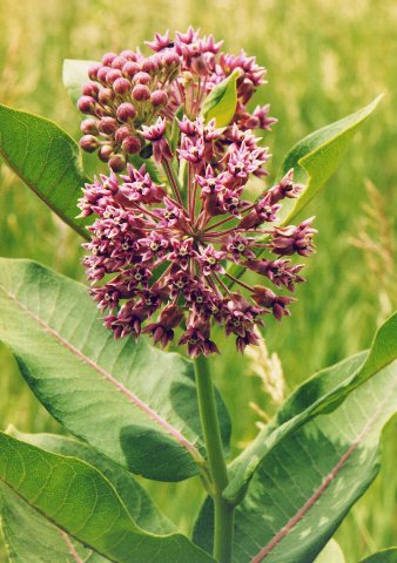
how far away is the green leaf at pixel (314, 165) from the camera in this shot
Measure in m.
About 0.436 meters.

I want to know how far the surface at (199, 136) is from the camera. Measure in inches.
It's about 17.5 inches away.

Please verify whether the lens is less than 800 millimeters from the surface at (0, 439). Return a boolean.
true

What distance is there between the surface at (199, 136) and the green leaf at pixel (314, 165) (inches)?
1.6 inches or so.

